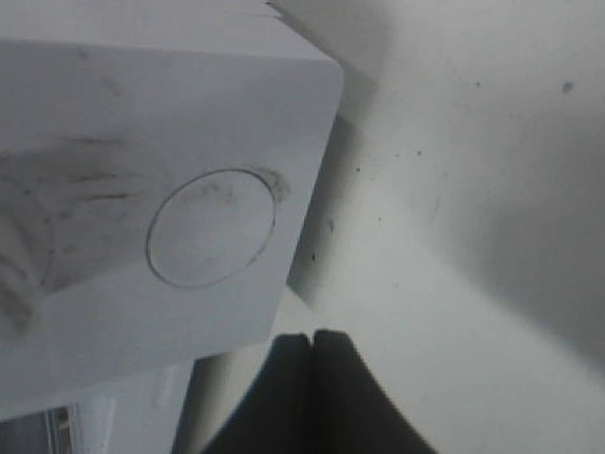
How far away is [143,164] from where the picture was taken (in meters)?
0.14

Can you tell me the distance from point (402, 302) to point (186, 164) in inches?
2.79

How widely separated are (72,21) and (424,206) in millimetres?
93

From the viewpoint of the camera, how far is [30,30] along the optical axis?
119 millimetres

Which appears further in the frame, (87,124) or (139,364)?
(139,364)

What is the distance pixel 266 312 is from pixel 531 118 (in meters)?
0.09

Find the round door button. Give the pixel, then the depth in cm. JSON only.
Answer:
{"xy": [210, 225], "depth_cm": 16.2}

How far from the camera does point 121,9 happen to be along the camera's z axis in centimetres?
14.3

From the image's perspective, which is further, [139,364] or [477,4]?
[139,364]

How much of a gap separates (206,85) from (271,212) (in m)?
0.04

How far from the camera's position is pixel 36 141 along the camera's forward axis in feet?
0.41

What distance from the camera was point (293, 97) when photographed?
0.15 metres

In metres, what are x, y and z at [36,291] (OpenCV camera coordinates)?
(-0.051, 0.012, 0.126)

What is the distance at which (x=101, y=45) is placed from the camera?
0.12 meters

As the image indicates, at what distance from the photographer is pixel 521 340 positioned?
5.86 inches

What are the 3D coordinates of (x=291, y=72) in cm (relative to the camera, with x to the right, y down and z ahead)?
(-0.3, -3.6, 15.1)

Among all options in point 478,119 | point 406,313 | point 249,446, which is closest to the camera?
point 249,446

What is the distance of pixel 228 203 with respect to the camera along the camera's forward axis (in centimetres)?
16.1
